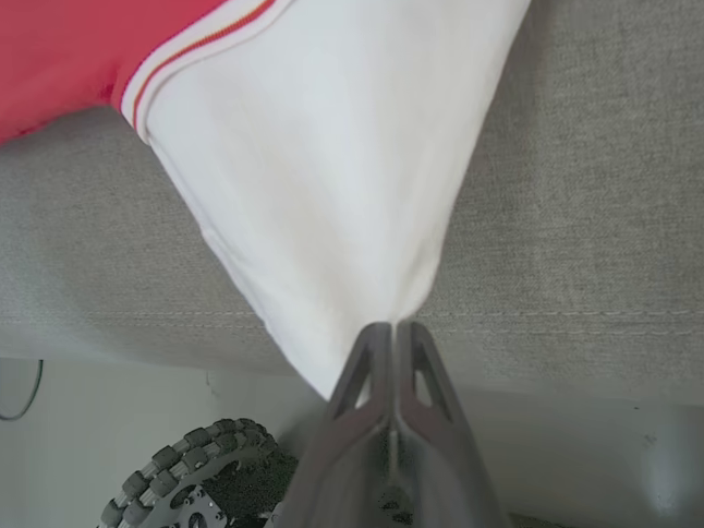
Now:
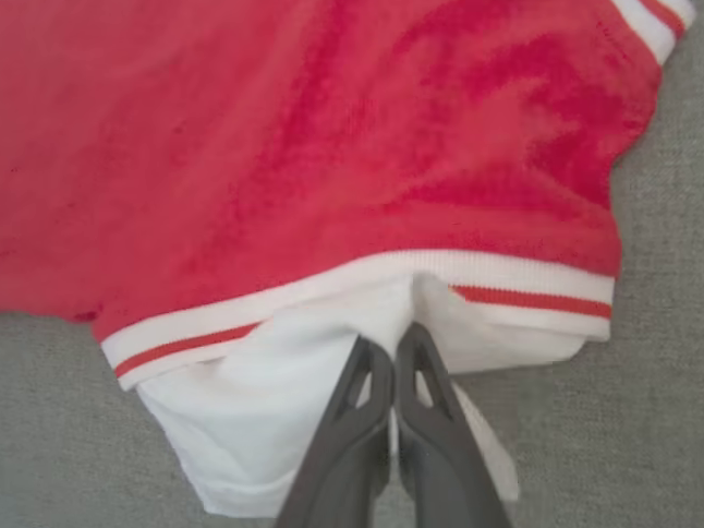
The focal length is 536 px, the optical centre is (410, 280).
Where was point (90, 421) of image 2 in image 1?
[164, 204]
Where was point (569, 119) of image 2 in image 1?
out of view
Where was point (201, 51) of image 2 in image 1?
out of view
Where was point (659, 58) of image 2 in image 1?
out of view
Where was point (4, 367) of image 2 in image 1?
[85, 182]
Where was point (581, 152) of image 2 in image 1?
out of view
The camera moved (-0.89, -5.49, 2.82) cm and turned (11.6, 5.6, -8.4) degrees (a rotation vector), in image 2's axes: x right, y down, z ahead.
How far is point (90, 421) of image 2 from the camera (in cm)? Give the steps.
In image 1: (164, 204)
Lens distortion: small
Corrected for the turn = (164, 204) rotated by (-11.6, -5.6, 8.4) degrees = (108, 271)
Parallax in y = 271 - 421 = -150 px
Pixels from centre = 271 - 280 = -9 px
Depth = (focal length * move down - pixels from centre * move ahead) / parallax = (536 * (-5.49) - (-9) * 2.82) / (-150) = (-2942.64 - (-25.38)) / (-150) = -2917.26 / (-150) = 19.4 cm
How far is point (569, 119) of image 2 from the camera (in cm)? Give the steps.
In image 1: out of view, so can't triangulate
Estimated depth ~ 13.0 cm
